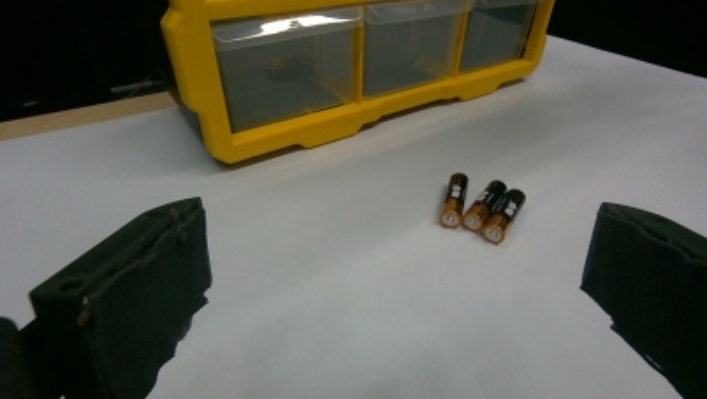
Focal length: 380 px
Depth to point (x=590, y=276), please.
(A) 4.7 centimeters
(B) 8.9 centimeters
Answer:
(B) 8.9 centimeters
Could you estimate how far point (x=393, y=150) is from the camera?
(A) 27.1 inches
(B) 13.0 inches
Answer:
(B) 13.0 inches
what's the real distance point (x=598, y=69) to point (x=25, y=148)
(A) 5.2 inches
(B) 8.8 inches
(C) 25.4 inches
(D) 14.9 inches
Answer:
(C) 25.4 inches
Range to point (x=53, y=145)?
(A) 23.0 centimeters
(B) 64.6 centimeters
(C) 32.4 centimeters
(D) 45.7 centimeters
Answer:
(C) 32.4 centimeters
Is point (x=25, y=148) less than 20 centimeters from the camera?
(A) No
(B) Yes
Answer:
(A) No
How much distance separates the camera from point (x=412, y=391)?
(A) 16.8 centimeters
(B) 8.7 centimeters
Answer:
(A) 16.8 centimeters
